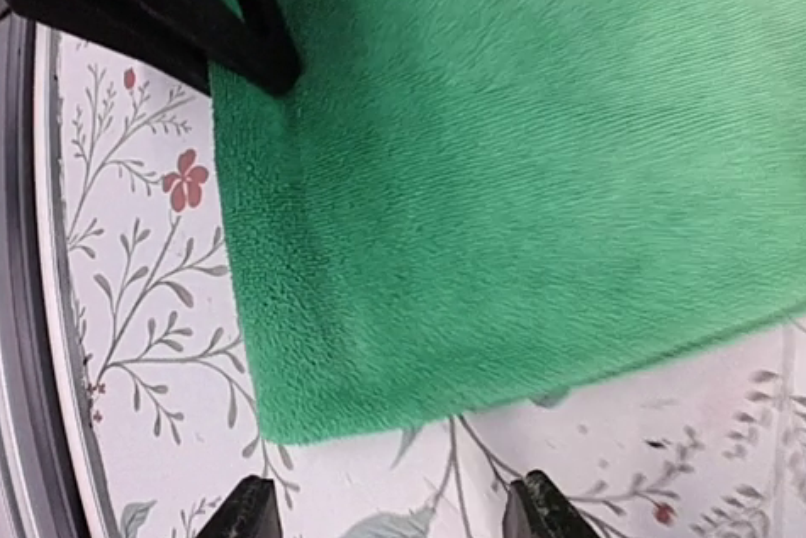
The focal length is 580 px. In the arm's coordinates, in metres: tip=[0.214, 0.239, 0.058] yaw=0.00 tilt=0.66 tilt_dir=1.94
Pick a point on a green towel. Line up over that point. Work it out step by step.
Green towel: pixel (598, 128)
Where the gripper would land: (446, 433)
Error right in the picture ~ 0.042 m
Error up in the picture ~ 0.075 m
Picture right, in the arm's axes = (cos(yaw), sin(yaw)) = (cos(0.00), sin(0.00)) = (1.000, 0.000)
Picture up, in the arm's axes = (-sin(yaw), cos(yaw)) = (0.000, 1.000)
Move = error right * picture right + error up * picture up = 0.042 * (1.000, 0.000) + 0.075 * (0.000, 1.000) = (0.042, 0.075) m
New position = tip + move = (0.214, 0.239) + (0.042, 0.075) = (0.256, 0.314) m
Length of the move = sqrt(0.042**2 + 0.075**2) = 0.086 m
Lined up to begin with (within 0.02 m)? 0.086 >= 0.02, so no
